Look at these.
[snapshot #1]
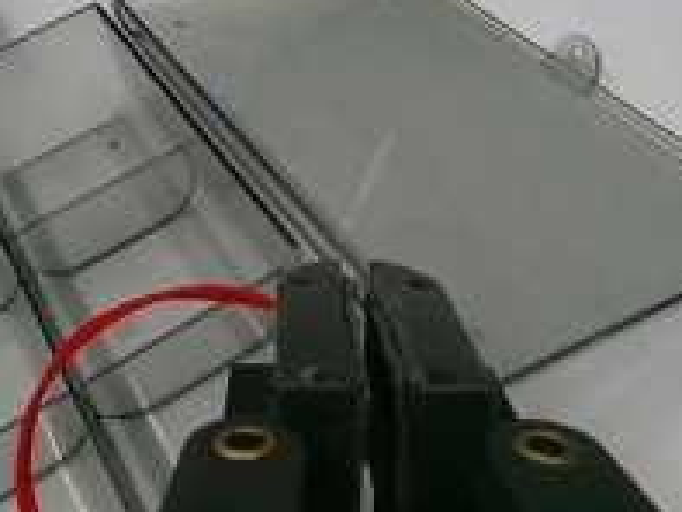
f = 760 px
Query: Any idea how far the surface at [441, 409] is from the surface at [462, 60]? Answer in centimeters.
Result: roughly 22.1 cm
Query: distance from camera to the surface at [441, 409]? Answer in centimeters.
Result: roughly 7.2 cm
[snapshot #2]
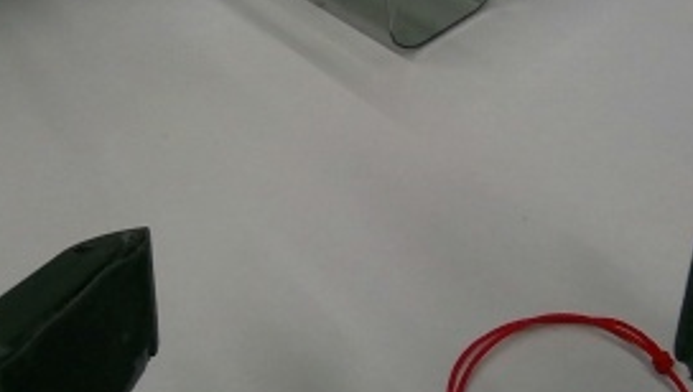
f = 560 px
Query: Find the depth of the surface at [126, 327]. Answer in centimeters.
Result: roughly 7.9 cm
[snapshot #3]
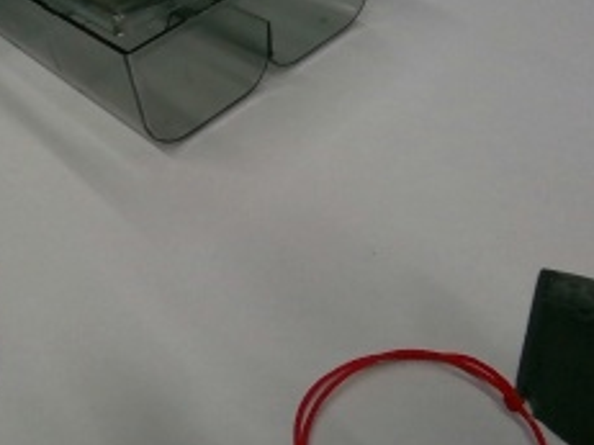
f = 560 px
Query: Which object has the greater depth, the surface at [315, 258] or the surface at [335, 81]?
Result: the surface at [335, 81]
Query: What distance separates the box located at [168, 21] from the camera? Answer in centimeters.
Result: roughly 18.2 cm
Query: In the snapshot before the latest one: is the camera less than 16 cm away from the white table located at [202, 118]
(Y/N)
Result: N
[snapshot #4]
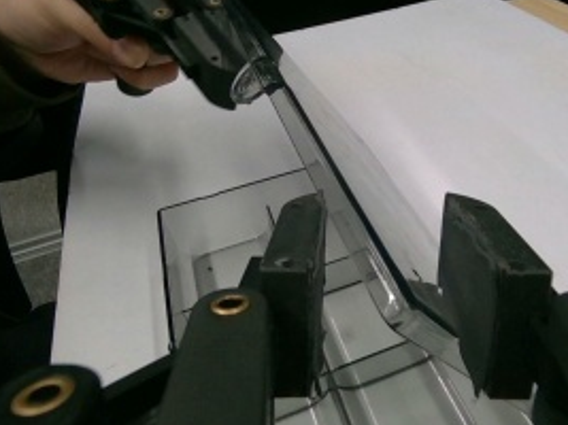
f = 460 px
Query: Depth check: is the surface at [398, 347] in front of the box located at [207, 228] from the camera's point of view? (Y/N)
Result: Y
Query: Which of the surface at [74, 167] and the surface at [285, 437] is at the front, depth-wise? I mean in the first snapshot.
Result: the surface at [285, 437]
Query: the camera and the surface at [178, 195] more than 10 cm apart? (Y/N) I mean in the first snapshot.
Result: Y
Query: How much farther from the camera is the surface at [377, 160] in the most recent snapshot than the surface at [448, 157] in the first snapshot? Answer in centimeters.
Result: 10.2 cm
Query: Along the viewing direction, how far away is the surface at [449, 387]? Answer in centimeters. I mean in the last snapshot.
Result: roughly 21.5 cm
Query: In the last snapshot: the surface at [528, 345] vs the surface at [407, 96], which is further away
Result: the surface at [407, 96]
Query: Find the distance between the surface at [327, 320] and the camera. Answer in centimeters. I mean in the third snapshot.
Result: roughly 15.7 cm
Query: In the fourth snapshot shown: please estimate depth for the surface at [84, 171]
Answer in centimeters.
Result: roughly 39.7 cm
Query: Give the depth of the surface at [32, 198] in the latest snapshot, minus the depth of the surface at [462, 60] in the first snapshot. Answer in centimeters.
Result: 116.7 cm
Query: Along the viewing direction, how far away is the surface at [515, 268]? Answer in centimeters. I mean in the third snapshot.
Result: roughly 16.9 cm
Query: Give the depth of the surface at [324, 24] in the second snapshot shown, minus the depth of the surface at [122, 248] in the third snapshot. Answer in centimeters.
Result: 7.4 cm
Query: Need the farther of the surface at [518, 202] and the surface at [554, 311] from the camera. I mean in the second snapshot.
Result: the surface at [518, 202]
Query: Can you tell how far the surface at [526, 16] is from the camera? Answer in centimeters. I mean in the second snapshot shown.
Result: roughly 23.2 cm
